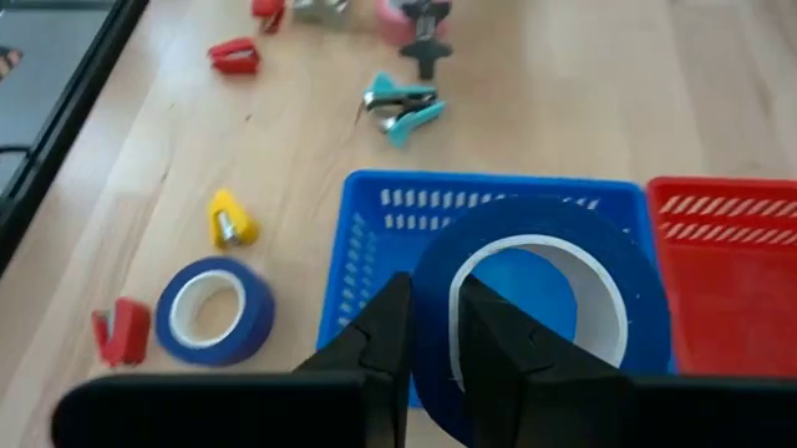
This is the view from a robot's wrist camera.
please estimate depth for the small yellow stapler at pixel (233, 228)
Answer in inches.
10.1 in, roughly.

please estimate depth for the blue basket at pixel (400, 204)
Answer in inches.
9.2 in, roughly.

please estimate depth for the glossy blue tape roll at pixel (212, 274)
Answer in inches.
9.2 in, roughly.

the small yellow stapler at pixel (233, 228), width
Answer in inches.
About 1.0 in across.

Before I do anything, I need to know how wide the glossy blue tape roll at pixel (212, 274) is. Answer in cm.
I'd say 6.5 cm.

